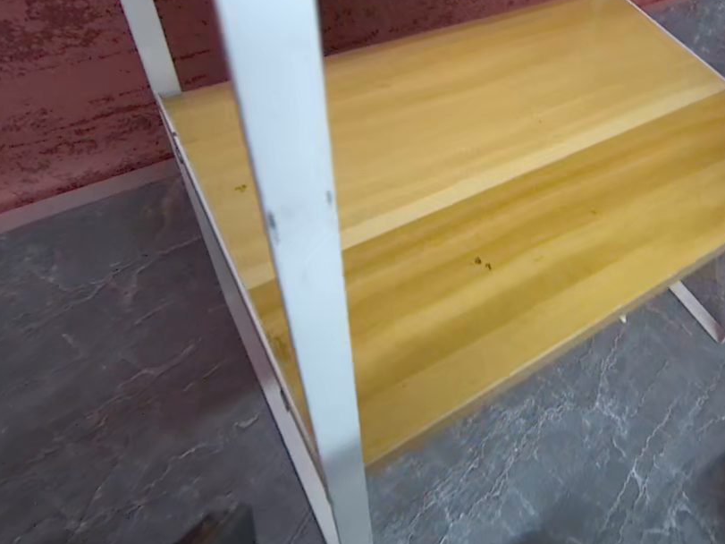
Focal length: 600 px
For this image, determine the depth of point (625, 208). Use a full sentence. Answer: The depth of point (625, 208) is 0.264 meters.
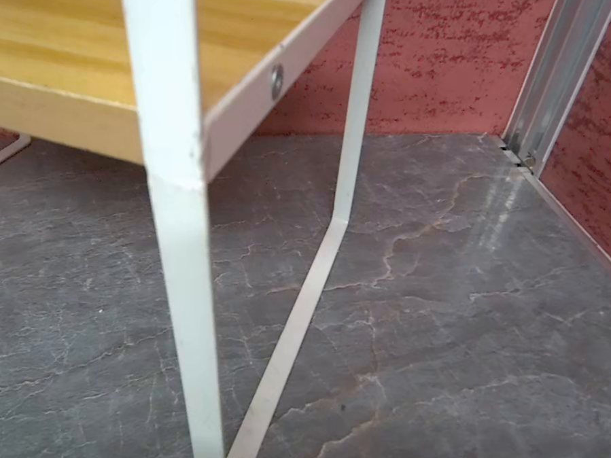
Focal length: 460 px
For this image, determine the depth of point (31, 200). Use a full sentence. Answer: The depth of point (31, 200) is 0.324 meters.
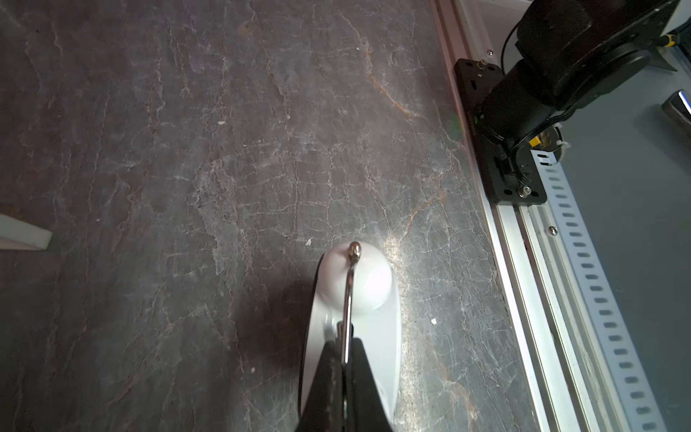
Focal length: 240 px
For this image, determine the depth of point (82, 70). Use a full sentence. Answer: The depth of point (82, 70) is 0.226 meters.
